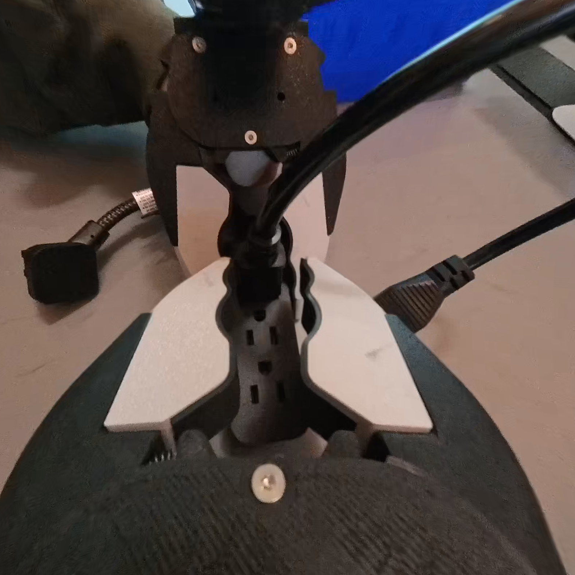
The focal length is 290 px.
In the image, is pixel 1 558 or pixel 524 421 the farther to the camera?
pixel 524 421

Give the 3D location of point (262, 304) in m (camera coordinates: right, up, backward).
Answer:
(-0.014, -0.009, -0.160)

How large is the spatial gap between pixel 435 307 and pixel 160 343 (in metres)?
0.14

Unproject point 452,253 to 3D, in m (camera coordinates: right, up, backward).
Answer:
(0.124, 0.026, -0.232)

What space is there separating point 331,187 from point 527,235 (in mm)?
95

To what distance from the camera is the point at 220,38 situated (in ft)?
0.41

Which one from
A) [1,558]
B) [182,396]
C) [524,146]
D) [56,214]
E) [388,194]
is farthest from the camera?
[524,146]

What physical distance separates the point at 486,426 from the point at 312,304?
2.09 inches

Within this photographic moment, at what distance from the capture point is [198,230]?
0.15 m

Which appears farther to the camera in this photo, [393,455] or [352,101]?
[352,101]

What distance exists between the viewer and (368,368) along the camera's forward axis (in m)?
0.08

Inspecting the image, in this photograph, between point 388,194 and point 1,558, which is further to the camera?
point 388,194

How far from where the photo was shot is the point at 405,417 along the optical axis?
0.07m

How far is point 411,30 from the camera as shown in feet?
0.86

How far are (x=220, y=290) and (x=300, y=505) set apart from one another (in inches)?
2.74

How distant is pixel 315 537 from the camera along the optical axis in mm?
45

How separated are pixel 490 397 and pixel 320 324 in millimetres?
154

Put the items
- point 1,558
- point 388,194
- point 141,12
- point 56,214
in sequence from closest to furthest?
1. point 1,558
2. point 141,12
3. point 56,214
4. point 388,194

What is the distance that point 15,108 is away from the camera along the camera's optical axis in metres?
0.20

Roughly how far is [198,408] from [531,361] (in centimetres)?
21.9

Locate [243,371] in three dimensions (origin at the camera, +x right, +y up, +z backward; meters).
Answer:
(-0.022, -0.042, -0.146)

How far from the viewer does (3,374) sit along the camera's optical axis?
6.07 inches

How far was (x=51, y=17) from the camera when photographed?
0.525 ft
